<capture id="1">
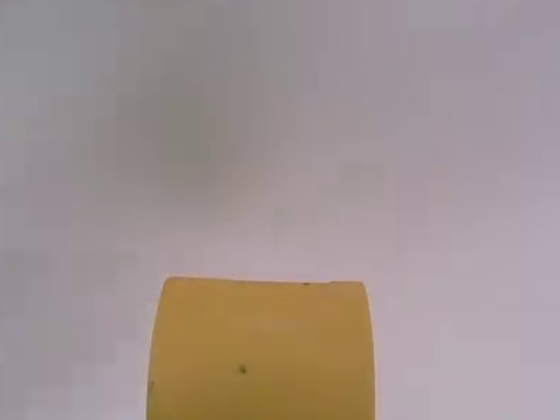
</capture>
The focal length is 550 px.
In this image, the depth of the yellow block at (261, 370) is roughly 77 mm.
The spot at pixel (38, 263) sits 158 mm from the camera.
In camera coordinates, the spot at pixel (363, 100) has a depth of 157 mm.
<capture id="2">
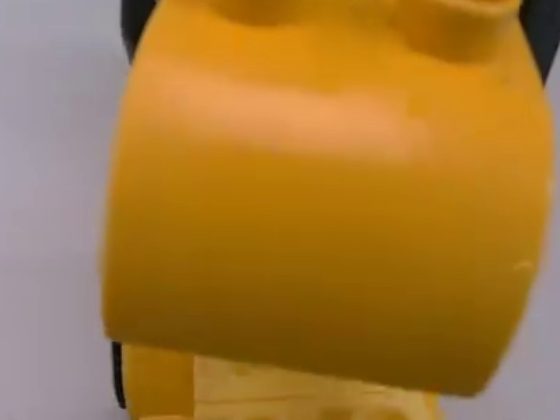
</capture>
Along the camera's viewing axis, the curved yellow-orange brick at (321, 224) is 39 mm out.
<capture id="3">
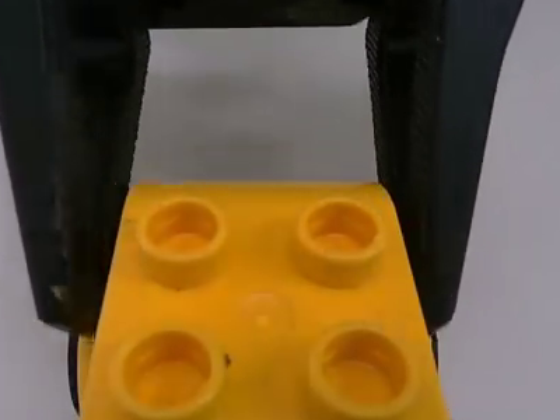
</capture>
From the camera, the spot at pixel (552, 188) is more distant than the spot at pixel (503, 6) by 82 mm.
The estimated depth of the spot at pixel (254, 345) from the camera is 54 mm.
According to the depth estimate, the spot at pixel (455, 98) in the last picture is 67 mm from the camera.
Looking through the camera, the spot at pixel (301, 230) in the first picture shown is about 168 mm away.
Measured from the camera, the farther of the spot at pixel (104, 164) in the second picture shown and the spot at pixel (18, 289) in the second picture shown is the spot at pixel (104, 164) in the second picture shown.
